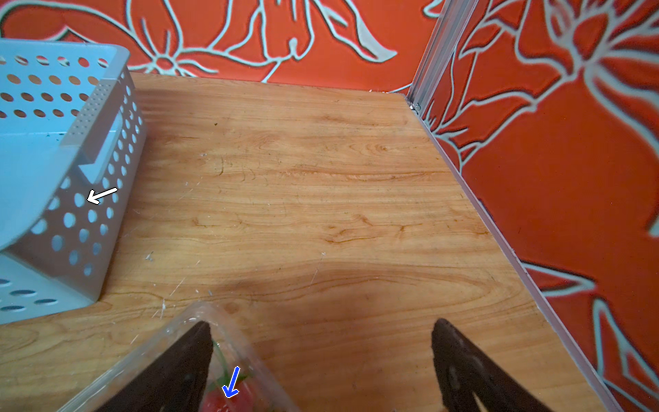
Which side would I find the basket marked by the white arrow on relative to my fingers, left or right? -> left
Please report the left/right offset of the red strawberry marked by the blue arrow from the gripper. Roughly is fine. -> left by 6 centimeters
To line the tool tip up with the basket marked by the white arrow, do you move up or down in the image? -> up
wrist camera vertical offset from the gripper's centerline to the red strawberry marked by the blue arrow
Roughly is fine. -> down by 7 centimeters
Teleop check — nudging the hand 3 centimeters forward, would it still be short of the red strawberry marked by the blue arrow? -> nope
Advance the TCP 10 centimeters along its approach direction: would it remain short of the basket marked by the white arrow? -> nope
